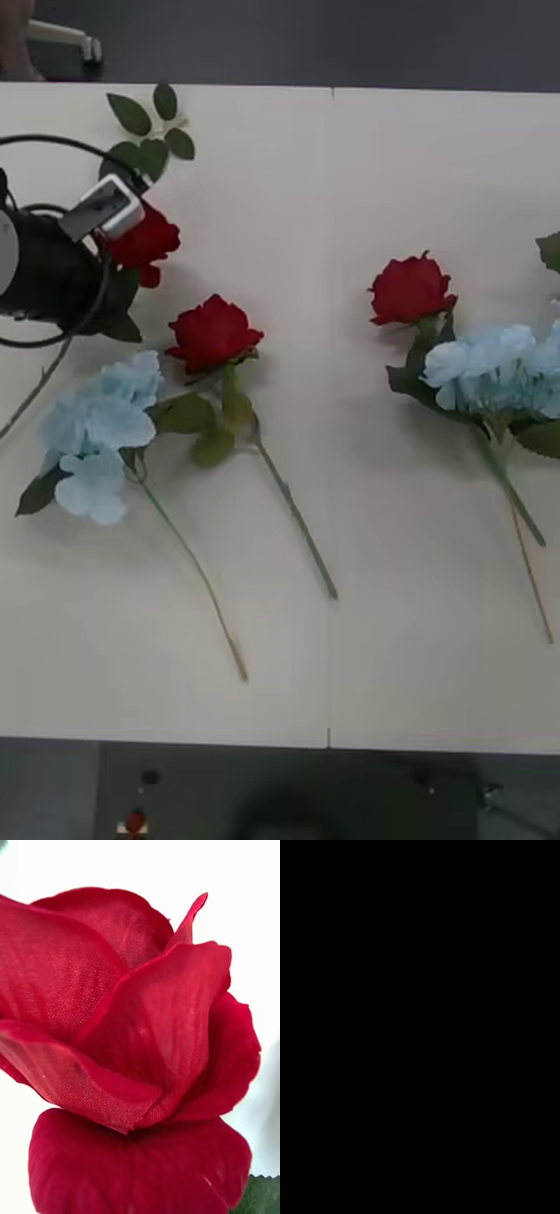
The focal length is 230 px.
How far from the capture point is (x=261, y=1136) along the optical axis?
0.438 ft

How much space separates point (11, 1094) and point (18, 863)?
0.172m

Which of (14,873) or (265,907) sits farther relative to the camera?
(14,873)

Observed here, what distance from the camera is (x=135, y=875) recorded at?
0.529ft

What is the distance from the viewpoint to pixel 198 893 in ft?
0.507

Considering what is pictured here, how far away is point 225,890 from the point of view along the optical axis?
0.153 meters

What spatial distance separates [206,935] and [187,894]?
32mm

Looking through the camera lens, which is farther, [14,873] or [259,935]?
[14,873]

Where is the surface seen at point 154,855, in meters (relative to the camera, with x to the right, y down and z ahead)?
(0.011, -0.122, 0.161)

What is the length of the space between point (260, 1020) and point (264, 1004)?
0.010m

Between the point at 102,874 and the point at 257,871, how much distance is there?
0.352 ft

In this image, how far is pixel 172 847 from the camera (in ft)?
0.526

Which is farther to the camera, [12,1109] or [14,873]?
[14,873]

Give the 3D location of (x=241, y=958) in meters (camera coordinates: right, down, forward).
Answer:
(0.066, -0.044, 0.146)

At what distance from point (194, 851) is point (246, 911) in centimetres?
5.7

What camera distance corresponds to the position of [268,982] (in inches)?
5.62

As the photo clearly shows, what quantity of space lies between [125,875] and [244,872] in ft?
0.267

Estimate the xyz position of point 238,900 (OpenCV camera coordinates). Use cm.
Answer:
(6.7, -8.4, 15.1)

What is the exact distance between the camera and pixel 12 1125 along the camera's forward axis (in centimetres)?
15.1

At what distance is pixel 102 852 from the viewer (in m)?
0.166

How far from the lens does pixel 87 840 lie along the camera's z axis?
16.9cm
